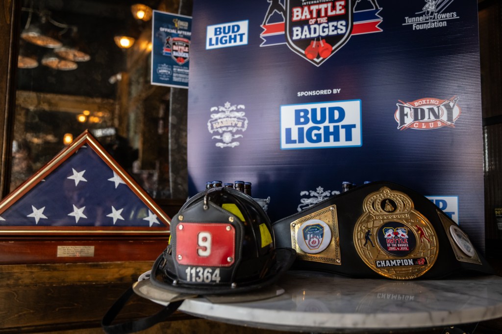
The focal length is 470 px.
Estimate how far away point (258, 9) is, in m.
1.51
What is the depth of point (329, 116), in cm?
141.1
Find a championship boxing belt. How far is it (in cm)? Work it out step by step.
Location: (379, 235)
Edge pixels: (272, 226), (480, 253)
Span in the image = √((480 - 272)² + (253 - 226)²) = 210 px
Actual span ≈ 49.3 cm
Depth = focal length · actual span / span in the image = 470 · 49.3 / 210 = 110.3 cm
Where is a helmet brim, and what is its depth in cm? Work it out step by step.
Location: (210, 290)
Edge pixels: (154, 286), (291, 265)
Span in the image = √((291 - 154)² + (286 - 265)²) = 139 px
Actual span ≈ 27.0 cm
Depth = focal length · actual span / span in the image = 470 · 27.0 / 139 = 91.3 cm
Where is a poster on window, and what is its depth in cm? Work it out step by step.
Location: (170, 48)
Edge pixels: (170, 13), (170, 85)
Span in the image = 85 - 13 = 72 px
Actual span ≈ 28.7 cm
Depth = focal length · actual span / span in the image = 470 · 28.7 / 72 = 187.3 cm
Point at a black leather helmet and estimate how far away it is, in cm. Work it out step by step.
Location: (208, 256)
Edge pixels: (101, 324), (268, 220)
Span in the image = √((268 - 101)² + (324 - 220)²) = 197 px
Actual span ≈ 37.6 cm
Depth = focal length · actual span / span in the image = 470 · 37.6 / 197 = 89.7 cm
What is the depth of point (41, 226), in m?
1.27
